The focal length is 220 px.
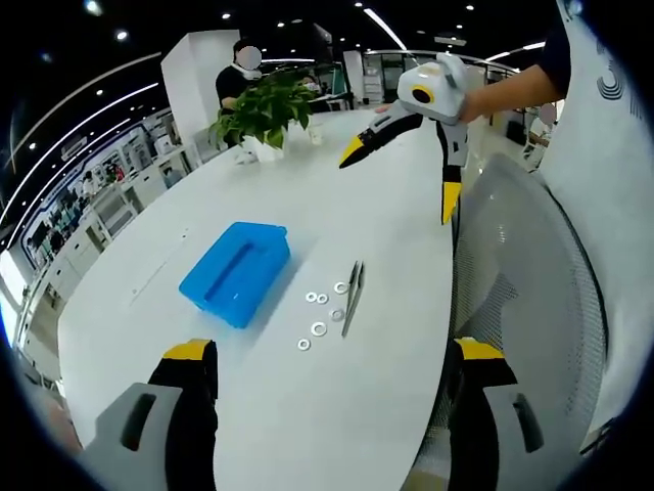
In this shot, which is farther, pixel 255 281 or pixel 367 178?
pixel 367 178

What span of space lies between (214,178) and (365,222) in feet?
2.271

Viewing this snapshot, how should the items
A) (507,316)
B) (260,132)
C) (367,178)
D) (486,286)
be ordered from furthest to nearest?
1. (260,132)
2. (367,178)
3. (486,286)
4. (507,316)

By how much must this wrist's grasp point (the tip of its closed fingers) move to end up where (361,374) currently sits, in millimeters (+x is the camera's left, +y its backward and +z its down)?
(-30, -90, 81)

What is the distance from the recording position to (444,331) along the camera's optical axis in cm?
22.2

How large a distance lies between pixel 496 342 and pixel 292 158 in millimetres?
794

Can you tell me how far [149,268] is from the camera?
0.397 metres

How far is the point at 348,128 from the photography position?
39.42 inches

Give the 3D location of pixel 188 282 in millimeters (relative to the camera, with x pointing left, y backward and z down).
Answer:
(223, -283, 56)

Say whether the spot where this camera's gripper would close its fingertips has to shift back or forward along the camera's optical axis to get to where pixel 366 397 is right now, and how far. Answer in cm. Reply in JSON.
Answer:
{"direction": "forward", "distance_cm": 7.0}

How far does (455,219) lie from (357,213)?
0.201 meters

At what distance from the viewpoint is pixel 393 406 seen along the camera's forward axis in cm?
17.1

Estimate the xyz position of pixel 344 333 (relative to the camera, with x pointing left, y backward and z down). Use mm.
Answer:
(-18, -246, 105)

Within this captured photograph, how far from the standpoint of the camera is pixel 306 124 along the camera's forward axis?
698mm

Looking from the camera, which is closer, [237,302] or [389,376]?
[389,376]

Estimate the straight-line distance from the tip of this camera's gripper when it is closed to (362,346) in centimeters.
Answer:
13.3

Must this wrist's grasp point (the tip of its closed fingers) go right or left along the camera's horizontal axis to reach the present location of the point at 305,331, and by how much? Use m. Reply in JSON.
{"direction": "left", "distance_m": 0.035}

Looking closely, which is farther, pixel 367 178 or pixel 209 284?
pixel 367 178

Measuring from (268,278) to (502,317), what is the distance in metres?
0.320

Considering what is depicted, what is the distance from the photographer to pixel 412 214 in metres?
0.398

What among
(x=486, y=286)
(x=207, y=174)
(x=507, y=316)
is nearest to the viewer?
(x=507, y=316)

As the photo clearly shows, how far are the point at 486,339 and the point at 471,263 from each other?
14.3 centimetres

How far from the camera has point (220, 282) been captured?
1.089 ft

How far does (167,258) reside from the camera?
0.414m

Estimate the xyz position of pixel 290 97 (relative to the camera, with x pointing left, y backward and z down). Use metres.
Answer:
(0.132, -0.584, -0.496)

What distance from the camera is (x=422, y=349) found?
0.213m

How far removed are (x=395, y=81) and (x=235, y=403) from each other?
24.202ft
